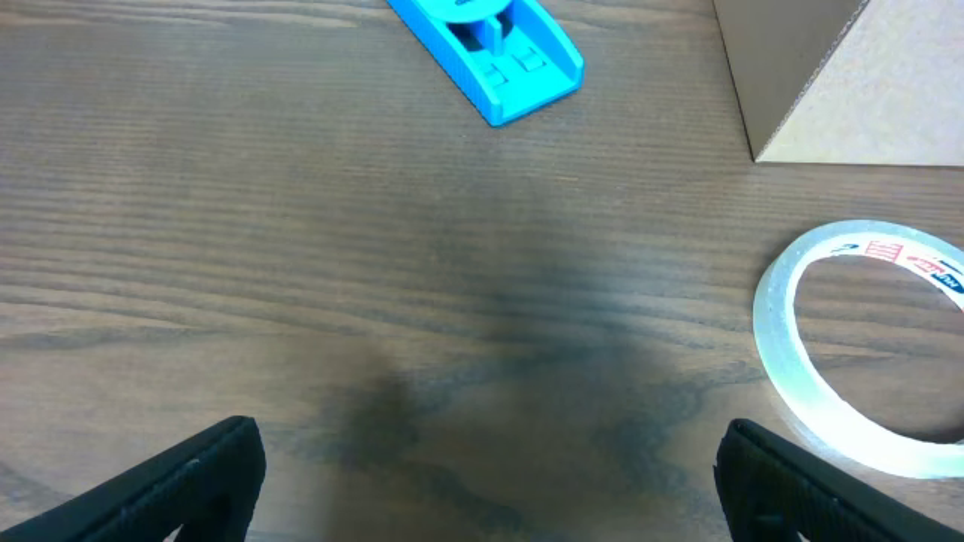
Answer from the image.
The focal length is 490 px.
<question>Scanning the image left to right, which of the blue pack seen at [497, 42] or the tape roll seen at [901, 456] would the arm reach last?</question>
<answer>the tape roll</answer>
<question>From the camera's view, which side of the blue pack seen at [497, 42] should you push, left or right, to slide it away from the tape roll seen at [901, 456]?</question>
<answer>right</answer>
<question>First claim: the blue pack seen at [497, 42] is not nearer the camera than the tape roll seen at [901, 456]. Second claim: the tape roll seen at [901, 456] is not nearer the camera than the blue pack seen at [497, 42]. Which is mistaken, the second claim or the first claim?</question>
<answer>the second claim</answer>
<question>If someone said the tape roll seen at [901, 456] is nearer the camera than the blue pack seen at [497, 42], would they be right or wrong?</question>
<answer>right</answer>
